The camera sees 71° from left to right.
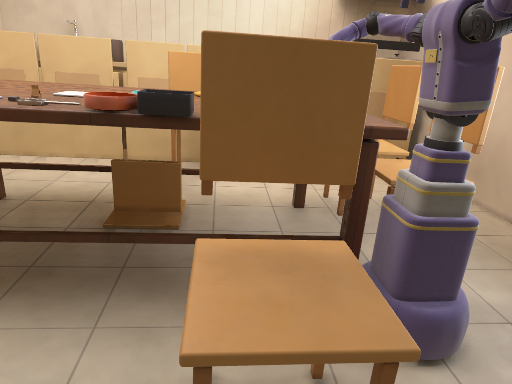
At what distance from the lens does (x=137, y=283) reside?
1600 millimetres

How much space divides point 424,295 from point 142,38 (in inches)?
148.28

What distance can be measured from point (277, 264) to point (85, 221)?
1.660 metres

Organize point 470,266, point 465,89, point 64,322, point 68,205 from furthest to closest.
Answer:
point 68,205
point 470,266
point 64,322
point 465,89

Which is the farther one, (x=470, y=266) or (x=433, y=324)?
(x=470, y=266)

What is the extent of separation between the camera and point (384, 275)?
1.337m

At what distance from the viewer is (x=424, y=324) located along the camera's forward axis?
3.982ft

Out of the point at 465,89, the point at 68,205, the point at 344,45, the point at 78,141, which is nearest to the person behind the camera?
the point at 344,45

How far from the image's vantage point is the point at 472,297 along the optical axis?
1.665 meters

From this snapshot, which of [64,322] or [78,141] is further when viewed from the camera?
[78,141]

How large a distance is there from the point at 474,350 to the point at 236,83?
1.308 m

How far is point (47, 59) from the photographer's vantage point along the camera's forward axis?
3.155 metres

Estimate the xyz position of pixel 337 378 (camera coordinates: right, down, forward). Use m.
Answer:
(0.268, 0.613, 1.175)

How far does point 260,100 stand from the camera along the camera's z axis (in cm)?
86.9

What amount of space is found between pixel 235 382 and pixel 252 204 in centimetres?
155.8

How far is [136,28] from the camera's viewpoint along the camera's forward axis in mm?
3824

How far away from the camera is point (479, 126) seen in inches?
66.61

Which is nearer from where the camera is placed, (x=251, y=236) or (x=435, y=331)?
(x=435, y=331)

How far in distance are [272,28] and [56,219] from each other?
3.003m

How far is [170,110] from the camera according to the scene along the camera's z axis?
4.007 feet

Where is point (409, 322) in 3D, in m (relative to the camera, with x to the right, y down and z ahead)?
(0.525, 0.447, 1.222)

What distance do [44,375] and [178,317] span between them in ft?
1.528

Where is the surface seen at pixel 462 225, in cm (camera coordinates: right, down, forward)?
(68.2, 11.1, 117.9)
